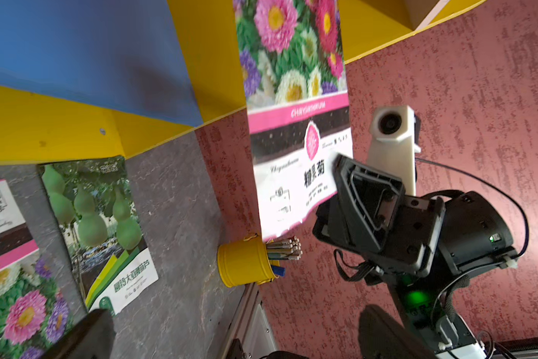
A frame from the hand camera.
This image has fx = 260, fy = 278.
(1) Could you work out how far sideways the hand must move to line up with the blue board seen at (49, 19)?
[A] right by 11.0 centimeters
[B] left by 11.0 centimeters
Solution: B
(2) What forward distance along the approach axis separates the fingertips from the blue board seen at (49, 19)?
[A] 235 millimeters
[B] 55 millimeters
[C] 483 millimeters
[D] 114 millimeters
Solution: D
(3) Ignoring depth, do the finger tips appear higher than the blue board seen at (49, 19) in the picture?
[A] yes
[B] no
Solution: B
